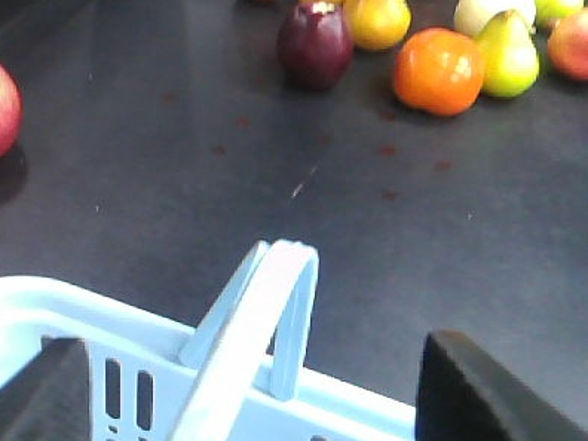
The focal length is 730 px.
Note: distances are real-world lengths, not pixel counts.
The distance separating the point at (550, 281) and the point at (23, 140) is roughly 45.1 centimeters.
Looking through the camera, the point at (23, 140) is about 62.6 centimeters away.
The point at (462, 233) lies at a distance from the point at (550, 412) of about 52.7 centimeters.
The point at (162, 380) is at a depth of 32.1 centimeters.
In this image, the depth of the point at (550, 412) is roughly 9.5 centimeters.
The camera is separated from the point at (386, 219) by 61.1 centimeters.
